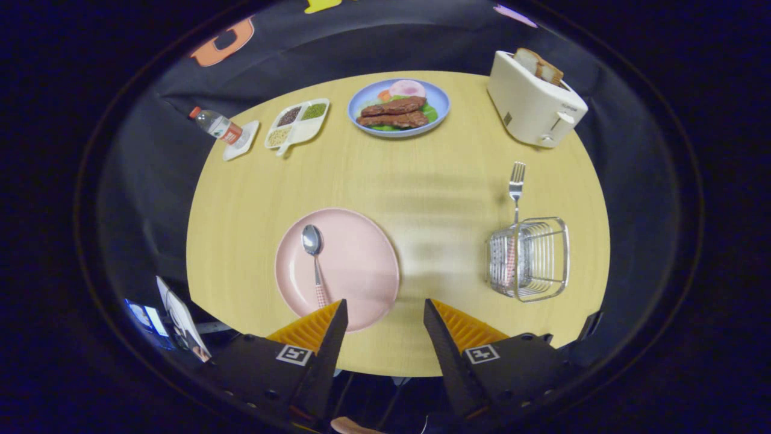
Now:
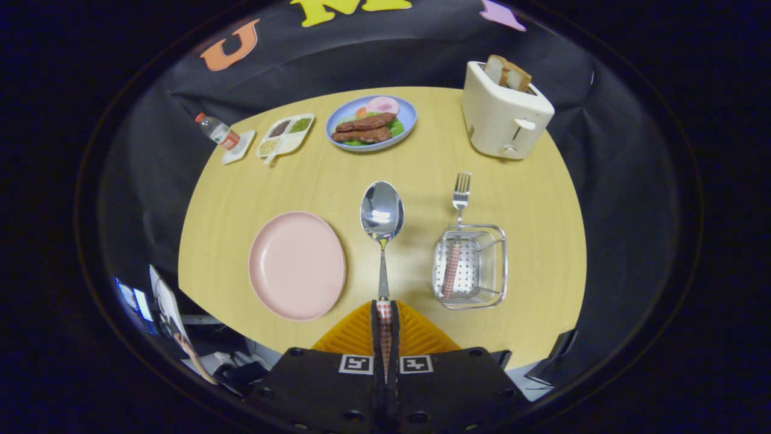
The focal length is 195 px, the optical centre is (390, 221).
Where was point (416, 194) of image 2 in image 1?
[461, 183]
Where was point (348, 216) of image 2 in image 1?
[389, 209]
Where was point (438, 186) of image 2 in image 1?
[483, 175]
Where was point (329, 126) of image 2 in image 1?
[352, 111]
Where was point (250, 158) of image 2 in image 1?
[258, 150]
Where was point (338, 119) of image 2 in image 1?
[359, 102]
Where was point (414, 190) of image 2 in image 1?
[458, 179]
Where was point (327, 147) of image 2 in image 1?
[352, 133]
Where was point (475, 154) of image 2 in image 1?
[512, 142]
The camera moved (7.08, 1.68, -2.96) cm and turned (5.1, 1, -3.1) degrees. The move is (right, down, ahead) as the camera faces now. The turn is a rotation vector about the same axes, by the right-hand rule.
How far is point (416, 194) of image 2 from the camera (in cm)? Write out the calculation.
In image 1: (461, 183)
Lens distortion: too large to triangulate
Depth by eye ≈ 33.4 cm
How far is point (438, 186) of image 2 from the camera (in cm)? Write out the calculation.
In image 1: (483, 175)
Lens distortion: too large to triangulate
Depth by eye ≈ 33.3 cm
